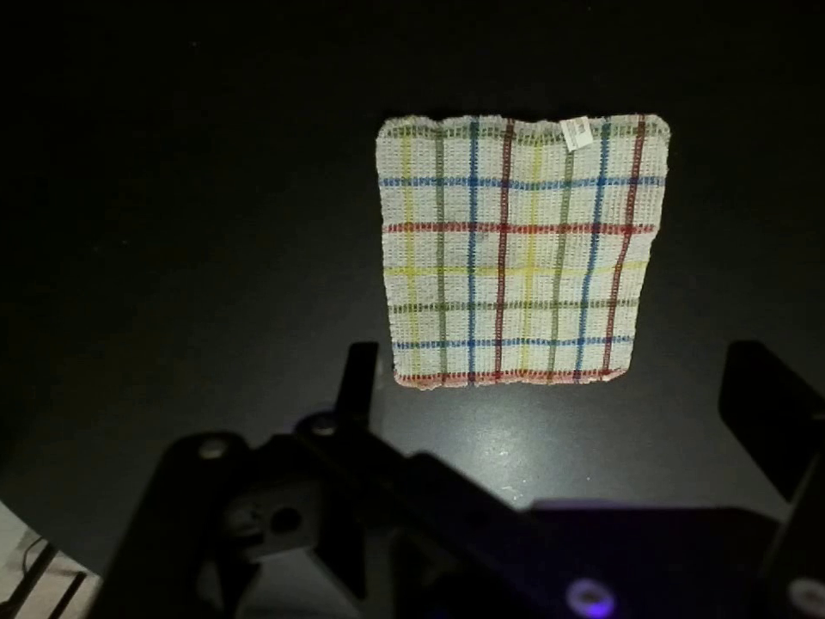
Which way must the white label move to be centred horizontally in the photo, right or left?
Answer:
left
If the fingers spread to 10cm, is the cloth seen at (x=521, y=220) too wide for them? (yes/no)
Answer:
Yes
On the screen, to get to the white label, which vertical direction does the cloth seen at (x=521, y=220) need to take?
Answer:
up
